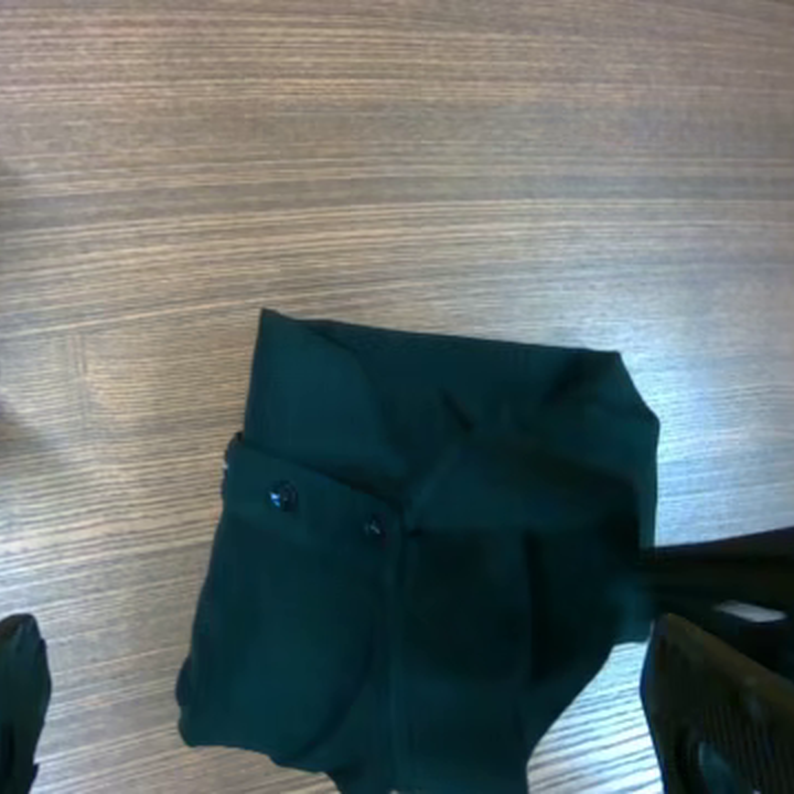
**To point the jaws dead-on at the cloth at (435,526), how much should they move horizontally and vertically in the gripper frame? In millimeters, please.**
right 34 millimeters, down 104 millimeters

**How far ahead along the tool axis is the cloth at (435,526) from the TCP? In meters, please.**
0.170 meters

